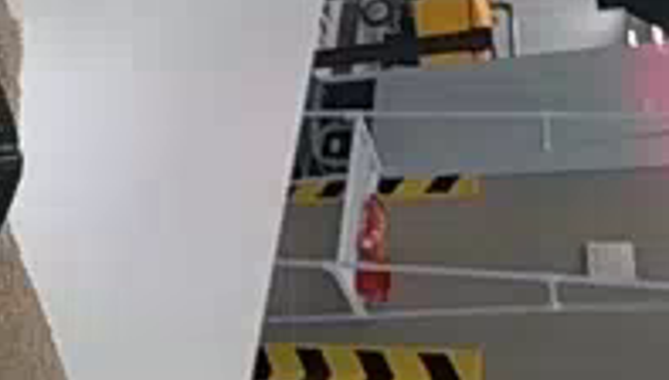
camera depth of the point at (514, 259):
2297 mm
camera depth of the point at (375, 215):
2229 mm
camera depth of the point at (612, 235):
2257 mm
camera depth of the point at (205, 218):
523 mm
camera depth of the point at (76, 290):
380 mm
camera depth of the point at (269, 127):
638 mm
